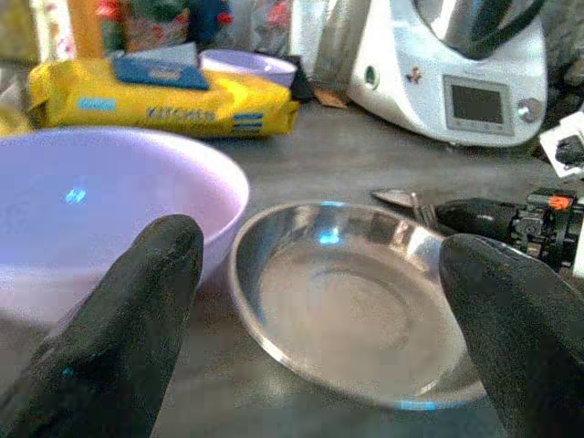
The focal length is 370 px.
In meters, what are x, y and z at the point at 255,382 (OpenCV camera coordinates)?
(-0.020, 0.081, 0.180)

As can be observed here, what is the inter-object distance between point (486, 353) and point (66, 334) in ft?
0.263

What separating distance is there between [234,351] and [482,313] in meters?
0.142

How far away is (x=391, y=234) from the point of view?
0.281 metres

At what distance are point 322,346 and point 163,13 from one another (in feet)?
1.666

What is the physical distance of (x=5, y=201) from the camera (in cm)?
19.3

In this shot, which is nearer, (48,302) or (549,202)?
(48,302)

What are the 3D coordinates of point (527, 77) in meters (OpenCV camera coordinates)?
(0.380, -0.231, 0.599)

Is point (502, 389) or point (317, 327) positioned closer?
point (502, 389)

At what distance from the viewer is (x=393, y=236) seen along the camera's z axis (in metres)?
0.280

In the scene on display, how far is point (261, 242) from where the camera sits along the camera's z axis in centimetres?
23.7

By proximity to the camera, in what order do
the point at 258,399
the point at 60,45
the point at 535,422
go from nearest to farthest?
the point at 535,422 → the point at 258,399 → the point at 60,45

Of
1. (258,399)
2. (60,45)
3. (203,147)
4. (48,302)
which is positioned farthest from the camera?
(60,45)

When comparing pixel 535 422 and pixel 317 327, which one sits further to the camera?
pixel 317 327

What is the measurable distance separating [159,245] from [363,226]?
219 millimetres

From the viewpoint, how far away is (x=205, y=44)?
598 millimetres

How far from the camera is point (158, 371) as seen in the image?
7.3 centimetres

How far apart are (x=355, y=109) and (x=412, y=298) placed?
0.496m

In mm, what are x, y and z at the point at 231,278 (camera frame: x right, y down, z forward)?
(-35, 33, 198)

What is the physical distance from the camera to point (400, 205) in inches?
14.51

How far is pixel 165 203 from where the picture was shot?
238 mm

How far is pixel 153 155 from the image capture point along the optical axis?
243 millimetres

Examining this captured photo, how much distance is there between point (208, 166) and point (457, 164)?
0.395 metres
